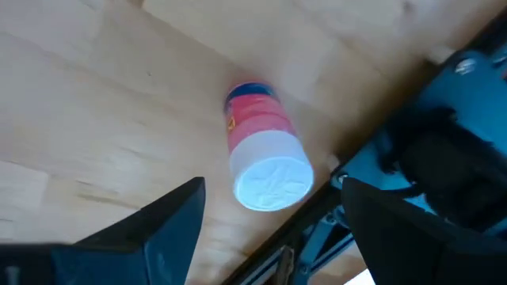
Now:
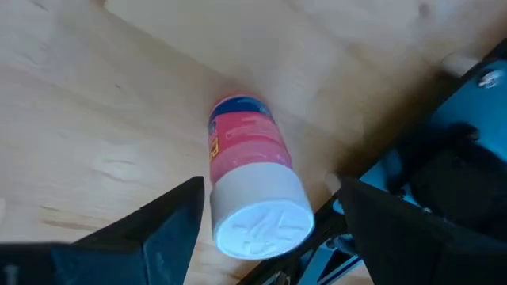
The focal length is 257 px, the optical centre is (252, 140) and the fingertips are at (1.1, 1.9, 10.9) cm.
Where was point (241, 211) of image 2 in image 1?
[256, 166]
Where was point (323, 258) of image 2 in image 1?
[323, 233]
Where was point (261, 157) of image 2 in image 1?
[269, 127]
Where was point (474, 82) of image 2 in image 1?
[451, 69]
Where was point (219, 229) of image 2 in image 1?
[237, 182]
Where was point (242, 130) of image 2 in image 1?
[254, 107]
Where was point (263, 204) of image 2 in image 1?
[272, 160]
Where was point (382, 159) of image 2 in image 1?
[374, 139]
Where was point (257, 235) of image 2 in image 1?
[268, 187]
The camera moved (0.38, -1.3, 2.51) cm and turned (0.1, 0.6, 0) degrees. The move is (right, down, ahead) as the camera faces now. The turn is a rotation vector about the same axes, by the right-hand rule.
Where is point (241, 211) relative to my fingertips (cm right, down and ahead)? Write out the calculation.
Match in image 1: (256, 166)
Lens distortion: small
Corrected for the turn = (256, 166) rotated by (-0.1, -0.6, 0) degrees = (253, 166)
Shift in y = 166 - 211 = -45 px
Pixels from centre = 166 - 140 = 26 px
Depth = (focal length · move down - pixels from centre · move ahead) / shift = (257 · (-1.3) - 26 · 2.51) / (-45) = (-334.1 - 65.26) / (-45) = -399.36 / (-45) = 8.9 cm
Right of the camera = (x - centre x) · depth / focal length = (241 - 252) · 8.9 / 257 = -0.4 cm
Down from the camera = (y - centre y) · depth / focal length = (211 - 140) · 8.9 / 257 = 2.5 cm
Offset = (right, down, depth) - fingertips = (-0.4, 2.5, 8.9) - (1.1, 1.9, 10.9) = (-1.5, 0.6, -2.0) cm
Would closing now pinch that exact spot? yes
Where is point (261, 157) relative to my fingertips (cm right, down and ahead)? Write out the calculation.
Match in image 1: (269, 127)
Lens distortion: small
Corrected for the turn = (269, 127) rotated by (-0.1, -0.6, 0) degrees = (266, 127)
Shift in y = 127 - 157 = -30 px
Pixels from centre = 127 - 140 = -13 px
Depth = (focal length · move down - pixels from centre · move ahead) / shift = (257 · (-1.3) - (-13) · 2.51) / (-30) = (-334.1 - (-32.63)) / (-30) = -301.47 / (-30) = 10.0 cm
Right of the camera = (x - centre x) · depth / focal length = (261 - 252) · 10.0 / 257 = 0.4 cm
Down from the camera = (y - centre y) · depth / focal length = (157 - 140) · 10.0 / 257 = 0.7 cm
Offset = (right, down, depth) - fingertips = (0.4, 0.7, 10.0) - (1.1, 1.9, 10.9) = (-0.7, -1.2, -0.9) cm
Would closing now pinch that exact spot? maybe
